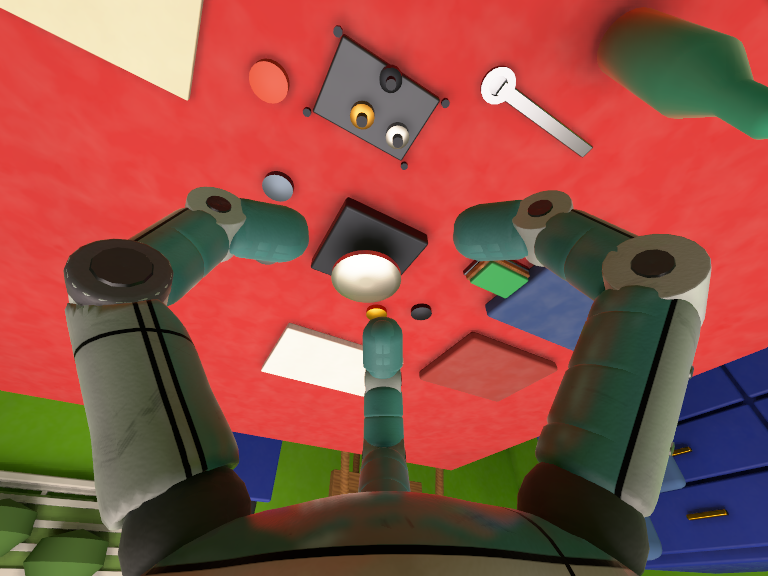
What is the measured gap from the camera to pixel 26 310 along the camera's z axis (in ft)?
2.381

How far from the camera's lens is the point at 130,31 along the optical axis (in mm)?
362

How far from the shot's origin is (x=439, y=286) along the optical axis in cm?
66.8

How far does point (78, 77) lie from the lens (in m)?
0.402

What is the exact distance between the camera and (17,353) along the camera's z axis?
2.798 ft

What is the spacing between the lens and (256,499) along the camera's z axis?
5.113 feet

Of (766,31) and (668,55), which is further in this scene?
(766,31)

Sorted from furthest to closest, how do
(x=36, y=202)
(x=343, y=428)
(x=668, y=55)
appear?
(x=343, y=428) → (x=36, y=202) → (x=668, y=55)

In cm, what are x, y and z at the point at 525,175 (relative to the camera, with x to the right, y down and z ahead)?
(20.5, -16.3, 49.3)

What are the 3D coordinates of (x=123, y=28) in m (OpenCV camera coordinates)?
(-0.276, -0.275, 0.361)

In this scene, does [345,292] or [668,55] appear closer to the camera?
[668,55]

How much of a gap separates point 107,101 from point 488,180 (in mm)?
506

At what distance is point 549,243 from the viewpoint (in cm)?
7.5

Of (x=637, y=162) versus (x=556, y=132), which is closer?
(x=556, y=132)

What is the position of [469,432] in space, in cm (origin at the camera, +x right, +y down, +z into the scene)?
(31.4, 53.1, 125.1)

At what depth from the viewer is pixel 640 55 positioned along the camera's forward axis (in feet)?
0.996

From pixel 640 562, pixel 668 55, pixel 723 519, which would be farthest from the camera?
pixel 723 519

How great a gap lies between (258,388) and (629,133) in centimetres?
100.8

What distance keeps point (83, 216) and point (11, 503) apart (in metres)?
2.008

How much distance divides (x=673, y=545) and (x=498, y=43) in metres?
2.245

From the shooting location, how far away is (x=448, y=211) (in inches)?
21.24

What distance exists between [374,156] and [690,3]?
368 mm

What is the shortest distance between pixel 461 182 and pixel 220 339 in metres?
0.648
